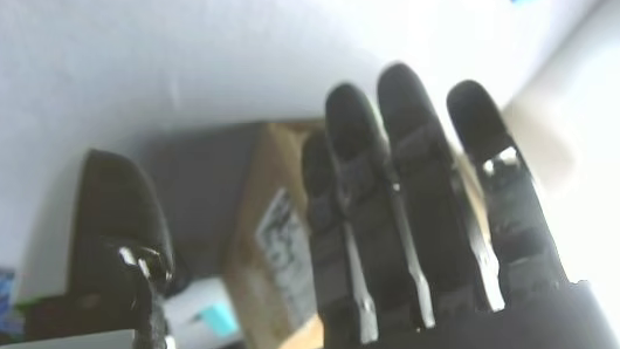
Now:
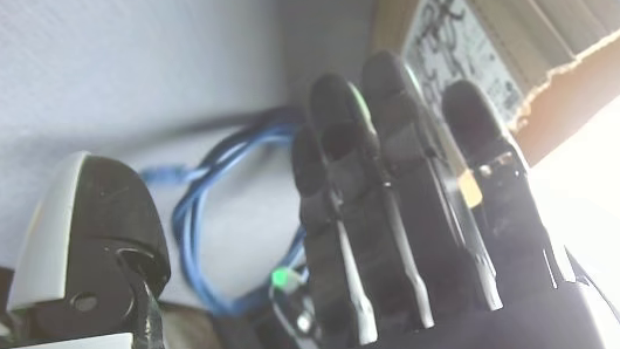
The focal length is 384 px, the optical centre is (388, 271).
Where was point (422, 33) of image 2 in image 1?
[272, 225]
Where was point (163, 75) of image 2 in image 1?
[21, 214]
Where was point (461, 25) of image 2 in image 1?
[295, 232]
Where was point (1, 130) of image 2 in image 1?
out of view
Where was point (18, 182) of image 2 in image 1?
out of view
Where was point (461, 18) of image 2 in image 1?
[296, 228]
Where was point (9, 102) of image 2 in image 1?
out of view
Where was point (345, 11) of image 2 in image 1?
[216, 190]
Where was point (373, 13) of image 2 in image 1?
[242, 193]
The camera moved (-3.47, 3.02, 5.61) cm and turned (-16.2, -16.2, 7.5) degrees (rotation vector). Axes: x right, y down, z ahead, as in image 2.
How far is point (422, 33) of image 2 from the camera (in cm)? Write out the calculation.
In image 1: (272, 225)
Lens distortion: small
Without the rotation = (272, 225) rotated by (16.2, 16.2, -7.5) degrees = (368, 122)
Parallax in y = 122 - 33 = 89 px
Pixels from centre = 122 - 271 = -149 px
Depth = (focal length × move down - pixels from centre × move ahead) / parallax = (384 × 3.02 - (-149) × 5.61) / 89 = (1159.68 - (-835.89)) / 89 = 1995.57 / 89 = 22.4 cm
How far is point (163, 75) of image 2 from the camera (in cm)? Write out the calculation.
In image 1: (21, 214)
Lens distortion: too large to triangulate
Estimated depth ≈ 22.1 cm
